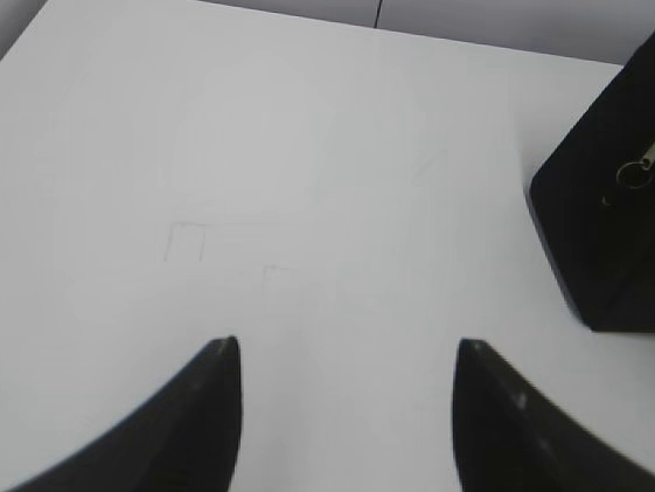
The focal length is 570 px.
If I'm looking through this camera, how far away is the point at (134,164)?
45.2 centimetres.
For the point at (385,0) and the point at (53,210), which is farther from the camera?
The point at (385,0).
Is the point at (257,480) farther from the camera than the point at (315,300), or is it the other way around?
The point at (315,300).
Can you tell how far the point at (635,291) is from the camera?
38.7 centimetres.
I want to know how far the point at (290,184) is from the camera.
46.8 centimetres.
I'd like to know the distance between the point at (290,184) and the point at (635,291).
26.5 centimetres.
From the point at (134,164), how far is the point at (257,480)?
25.9 centimetres.
